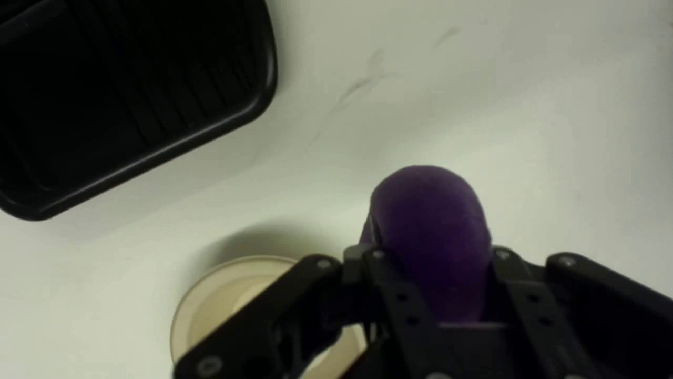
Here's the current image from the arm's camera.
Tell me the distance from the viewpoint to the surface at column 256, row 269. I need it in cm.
27.7

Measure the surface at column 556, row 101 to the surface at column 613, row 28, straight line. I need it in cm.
5.6

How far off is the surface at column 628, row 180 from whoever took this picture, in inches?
11.0

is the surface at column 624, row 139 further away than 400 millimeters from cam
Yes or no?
no

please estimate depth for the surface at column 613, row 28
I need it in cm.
25.5

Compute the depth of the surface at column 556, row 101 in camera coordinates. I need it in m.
0.269

